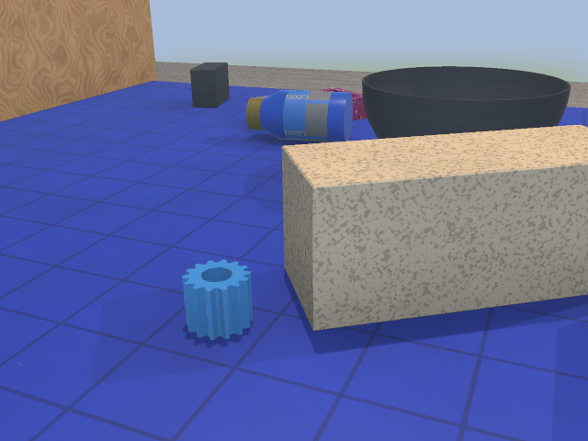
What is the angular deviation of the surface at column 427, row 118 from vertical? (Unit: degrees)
10 degrees
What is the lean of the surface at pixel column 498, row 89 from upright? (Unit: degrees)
10 degrees
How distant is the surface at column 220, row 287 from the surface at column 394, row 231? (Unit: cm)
7.8 centimeters
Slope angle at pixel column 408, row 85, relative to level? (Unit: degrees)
81 degrees
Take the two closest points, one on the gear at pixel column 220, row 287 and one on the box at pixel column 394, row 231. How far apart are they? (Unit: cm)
2.4 centimeters
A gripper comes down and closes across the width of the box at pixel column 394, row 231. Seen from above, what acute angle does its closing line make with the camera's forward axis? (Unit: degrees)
12 degrees
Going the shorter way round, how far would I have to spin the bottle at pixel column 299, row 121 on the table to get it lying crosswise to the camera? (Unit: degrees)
15 degrees
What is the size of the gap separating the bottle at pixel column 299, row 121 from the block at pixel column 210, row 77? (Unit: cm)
13.5 centimeters
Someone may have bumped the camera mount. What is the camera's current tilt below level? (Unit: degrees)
22 degrees
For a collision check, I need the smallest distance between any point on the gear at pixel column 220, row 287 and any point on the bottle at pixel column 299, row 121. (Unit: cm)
28.2 centimeters
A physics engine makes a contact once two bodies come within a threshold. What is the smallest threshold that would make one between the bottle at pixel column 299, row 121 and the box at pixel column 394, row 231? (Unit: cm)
21.8 centimeters
